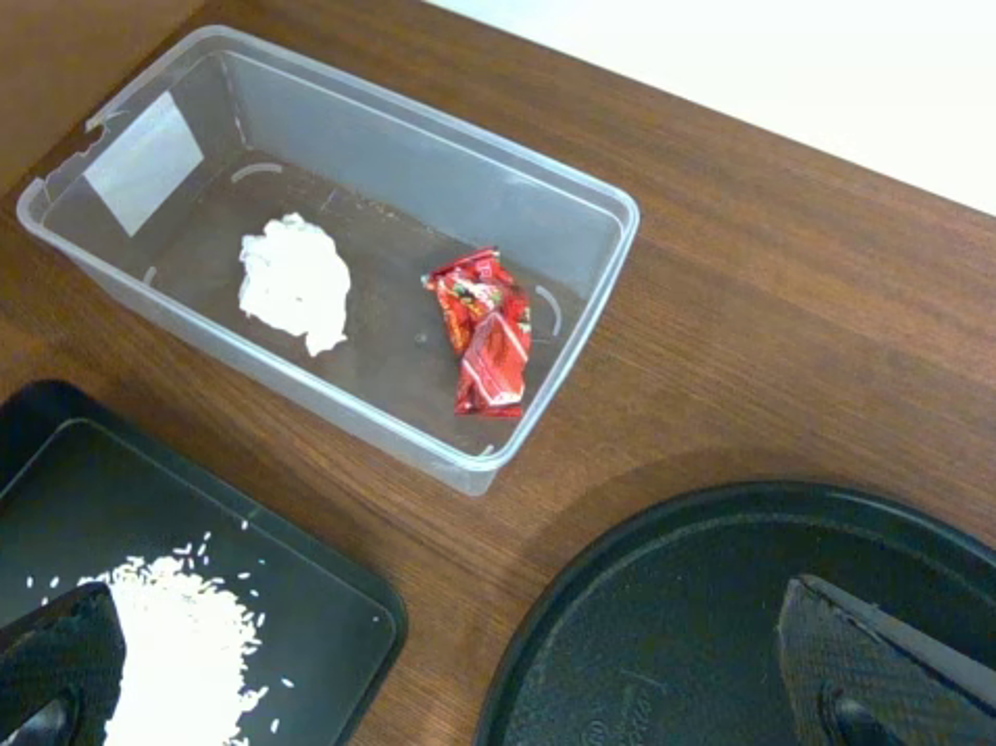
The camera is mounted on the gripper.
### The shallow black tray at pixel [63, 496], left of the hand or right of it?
left

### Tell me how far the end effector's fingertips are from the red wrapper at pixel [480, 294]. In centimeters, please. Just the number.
34.4

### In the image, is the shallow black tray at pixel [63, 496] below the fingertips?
no

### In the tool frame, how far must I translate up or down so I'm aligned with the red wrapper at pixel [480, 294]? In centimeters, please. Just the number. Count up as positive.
-7.0

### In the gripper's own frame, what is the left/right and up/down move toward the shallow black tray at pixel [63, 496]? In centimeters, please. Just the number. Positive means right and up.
[-23.4, -16.8]

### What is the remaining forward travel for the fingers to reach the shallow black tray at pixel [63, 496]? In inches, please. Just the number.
10.1

